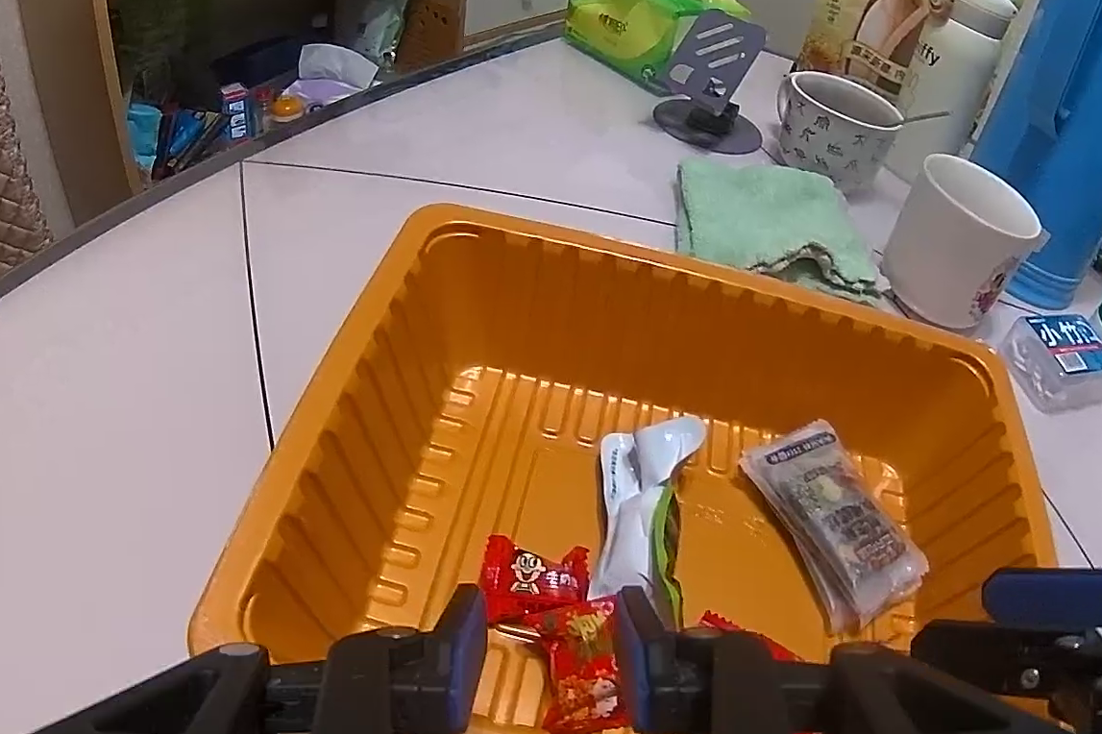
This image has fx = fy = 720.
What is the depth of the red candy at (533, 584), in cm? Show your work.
Real size ~ 3.8 cm
Opposite edges: (479, 576), (586, 592)
Size in pixels = sqrt((586 - 479)**2 + (592 - 576)**2) = 108 px
Depth = focal length * real size / size in pixels = 720 * 3.8 / 108 = 25.3 cm
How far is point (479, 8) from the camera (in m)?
1.04
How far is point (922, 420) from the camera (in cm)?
30.5
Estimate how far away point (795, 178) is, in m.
0.44
